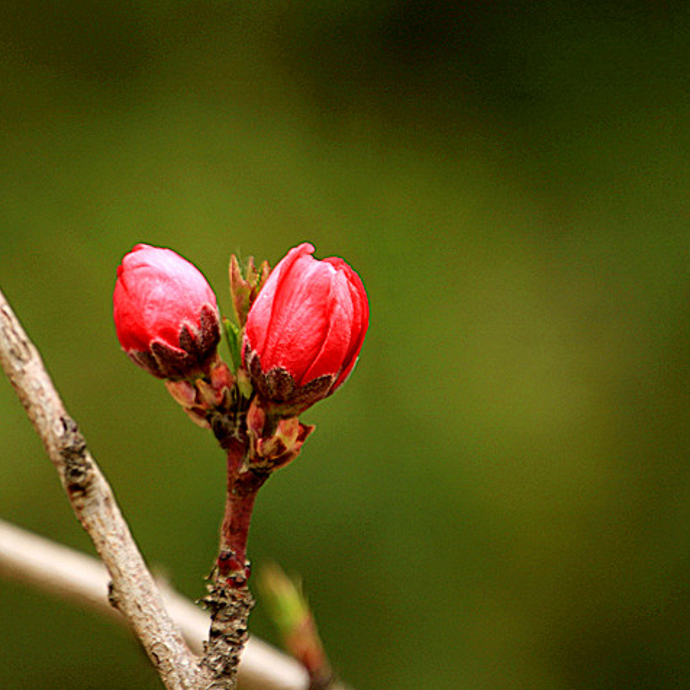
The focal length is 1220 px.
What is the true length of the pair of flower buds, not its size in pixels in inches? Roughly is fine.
1 inch
